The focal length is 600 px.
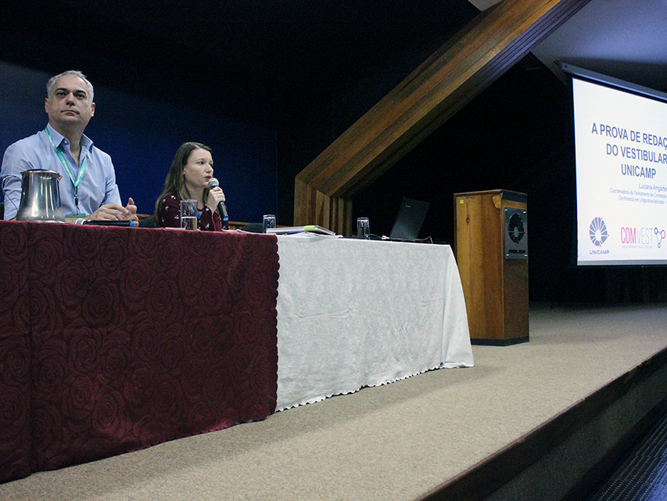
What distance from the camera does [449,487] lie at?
1.22 metres

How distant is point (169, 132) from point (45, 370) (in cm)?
356

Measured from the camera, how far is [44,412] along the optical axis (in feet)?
4.19

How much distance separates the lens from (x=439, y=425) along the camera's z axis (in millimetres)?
1713

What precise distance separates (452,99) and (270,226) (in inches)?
121

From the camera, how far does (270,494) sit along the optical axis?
117 centimetres

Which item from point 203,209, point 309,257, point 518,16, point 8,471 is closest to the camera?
point 8,471

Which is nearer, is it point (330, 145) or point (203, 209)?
point (203, 209)

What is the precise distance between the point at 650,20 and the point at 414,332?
13.9ft

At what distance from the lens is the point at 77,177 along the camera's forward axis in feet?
7.05

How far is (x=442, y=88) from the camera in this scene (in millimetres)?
4788

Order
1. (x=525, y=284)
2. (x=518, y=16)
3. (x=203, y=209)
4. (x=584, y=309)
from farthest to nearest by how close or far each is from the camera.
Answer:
1. (x=584, y=309)
2. (x=518, y=16)
3. (x=525, y=284)
4. (x=203, y=209)

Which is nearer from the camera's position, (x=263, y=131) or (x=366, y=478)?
(x=366, y=478)

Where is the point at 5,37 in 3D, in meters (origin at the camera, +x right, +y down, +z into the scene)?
(-1.96, -1.27, 3.65)

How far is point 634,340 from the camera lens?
3.62 meters

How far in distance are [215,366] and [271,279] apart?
1.05 ft

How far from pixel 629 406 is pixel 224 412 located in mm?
1838

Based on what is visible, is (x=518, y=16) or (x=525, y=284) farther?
(x=518, y=16)

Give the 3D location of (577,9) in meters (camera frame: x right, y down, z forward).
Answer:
(1.77, -1.75, 4.32)

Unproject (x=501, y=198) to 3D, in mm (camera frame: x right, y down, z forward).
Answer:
(981, -303, 3488)

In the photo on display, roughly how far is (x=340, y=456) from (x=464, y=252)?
2.38 meters

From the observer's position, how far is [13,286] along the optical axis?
1234mm

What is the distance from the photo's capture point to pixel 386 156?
518 centimetres
